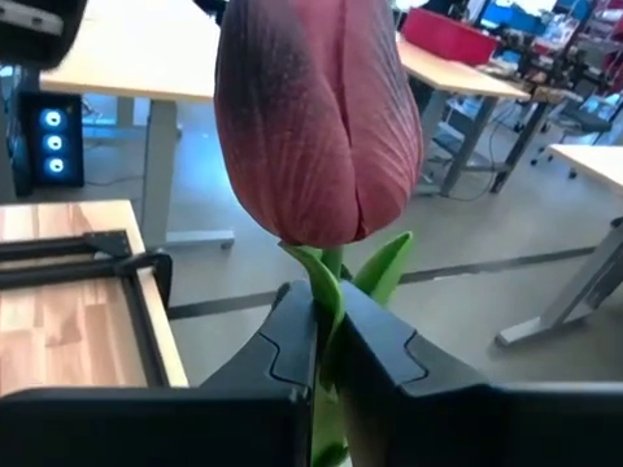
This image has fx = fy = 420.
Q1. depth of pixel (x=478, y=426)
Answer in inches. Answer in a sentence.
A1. Relative to the camera, pixel (x=478, y=426) sits at a depth of 1.7in.

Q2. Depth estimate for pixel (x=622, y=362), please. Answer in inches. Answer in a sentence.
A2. Pixel (x=622, y=362) appears at a camera distance of 81.8in.

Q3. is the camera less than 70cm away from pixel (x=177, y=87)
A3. No.

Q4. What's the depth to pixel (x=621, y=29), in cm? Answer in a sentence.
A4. The distance from the camera to pixel (x=621, y=29) is 427.5cm.

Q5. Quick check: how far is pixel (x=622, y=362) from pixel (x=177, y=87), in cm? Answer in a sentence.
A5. Pixel (x=622, y=362) and pixel (x=177, y=87) are 231.6cm apart.

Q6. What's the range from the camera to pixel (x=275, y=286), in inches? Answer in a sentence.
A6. Relative to the camera, pixel (x=275, y=286) sits at a depth of 74.5in.

